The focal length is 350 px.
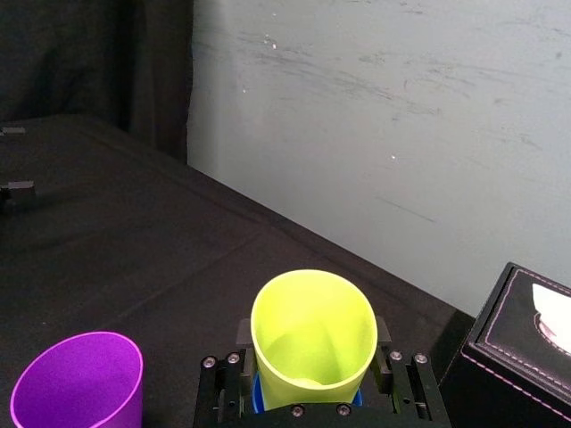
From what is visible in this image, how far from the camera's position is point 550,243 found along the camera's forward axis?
0.524 metres

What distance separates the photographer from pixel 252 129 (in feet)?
2.792

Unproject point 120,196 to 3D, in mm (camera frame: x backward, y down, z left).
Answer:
(-505, -33, 243)

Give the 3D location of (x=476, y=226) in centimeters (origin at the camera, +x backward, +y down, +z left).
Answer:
(-58.6, 1.1, -31.5)

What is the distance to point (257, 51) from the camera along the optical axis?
0.759m

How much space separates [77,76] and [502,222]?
0.839m

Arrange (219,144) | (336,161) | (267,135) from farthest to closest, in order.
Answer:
(219,144), (267,135), (336,161)

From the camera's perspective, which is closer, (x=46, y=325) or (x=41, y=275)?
(x=46, y=325)

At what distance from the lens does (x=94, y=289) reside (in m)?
0.354

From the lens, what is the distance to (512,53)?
47.6 cm

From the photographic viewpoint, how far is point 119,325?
321 millimetres

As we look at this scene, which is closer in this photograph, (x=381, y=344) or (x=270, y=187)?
(x=381, y=344)

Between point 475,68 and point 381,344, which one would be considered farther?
point 475,68

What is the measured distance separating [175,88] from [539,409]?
79.7 cm

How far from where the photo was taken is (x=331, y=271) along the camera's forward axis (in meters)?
0.418

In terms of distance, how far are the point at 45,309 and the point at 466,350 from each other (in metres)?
0.357

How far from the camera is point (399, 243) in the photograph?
69.6 centimetres

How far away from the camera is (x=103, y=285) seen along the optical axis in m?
0.359

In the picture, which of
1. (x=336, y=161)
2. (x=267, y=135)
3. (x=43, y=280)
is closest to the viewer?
(x=43, y=280)

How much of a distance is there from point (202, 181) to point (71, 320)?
0.988 ft

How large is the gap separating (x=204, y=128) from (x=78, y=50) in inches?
13.71

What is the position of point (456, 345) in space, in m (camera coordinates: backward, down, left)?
(-0.344, 0.124, -0.165)

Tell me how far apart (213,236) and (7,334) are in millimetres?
223
